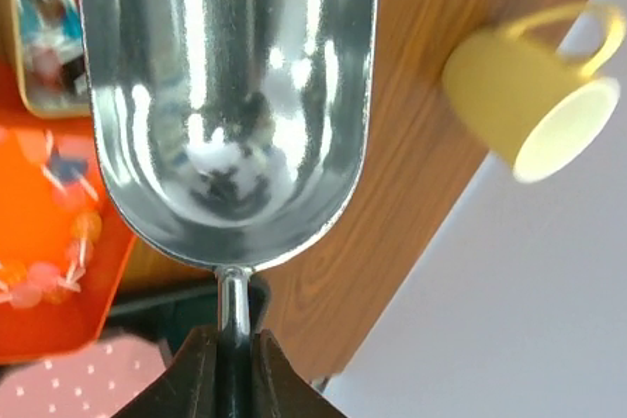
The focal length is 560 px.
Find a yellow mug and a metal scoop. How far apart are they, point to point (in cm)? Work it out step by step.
Yellow mug: pixel (539, 92), depth ≈ 36.8 cm
Metal scoop: pixel (227, 79), depth ≈ 11.9 cm
Difference in the image plane ≈ 21.8 cm
Depth difference = 36.8 - 11.9 = 24.9 cm
Total distance = sqrt(difference in the image plane^2 + depth difference^2) = sqrt(21.8^2 + 24.9^2) = 33.1 cm
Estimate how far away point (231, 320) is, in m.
0.123
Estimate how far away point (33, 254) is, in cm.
39.1
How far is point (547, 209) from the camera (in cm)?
51.4
